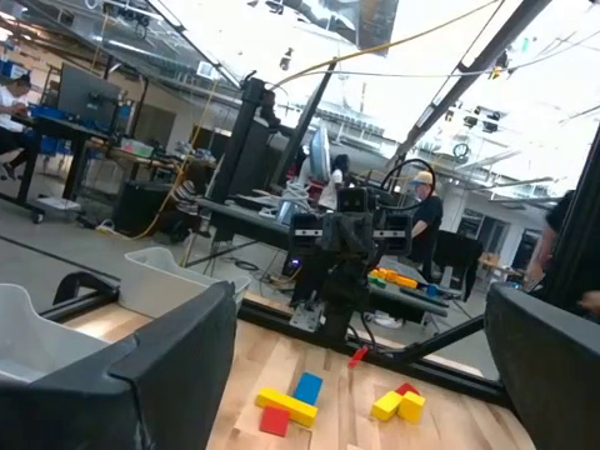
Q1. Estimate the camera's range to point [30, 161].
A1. The camera is 411.2 cm from point [30, 161].

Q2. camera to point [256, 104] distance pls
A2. Roughly 119.8 cm.

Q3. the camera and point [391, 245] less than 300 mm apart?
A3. no

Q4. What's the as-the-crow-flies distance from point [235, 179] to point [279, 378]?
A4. Around 77.7 cm.

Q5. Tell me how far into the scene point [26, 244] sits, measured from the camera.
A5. Approximately 318.3 cm.

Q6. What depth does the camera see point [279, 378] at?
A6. I'd say 57.8 cm.

